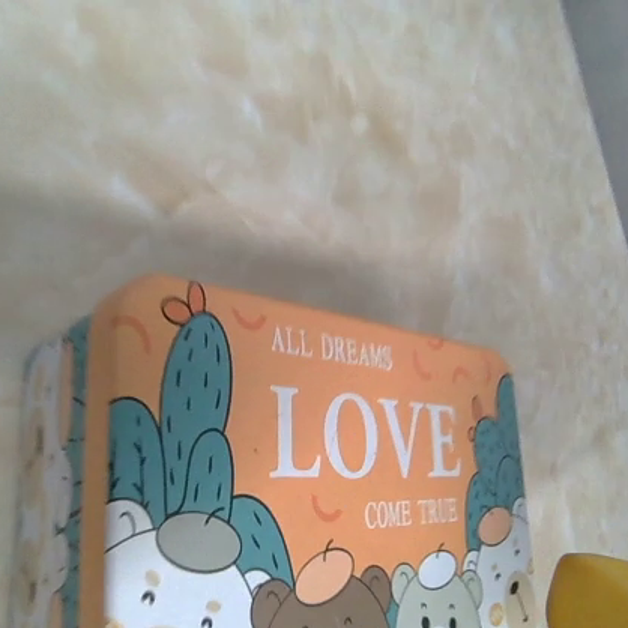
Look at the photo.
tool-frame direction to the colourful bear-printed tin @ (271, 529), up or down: down
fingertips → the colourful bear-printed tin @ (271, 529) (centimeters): 5.8
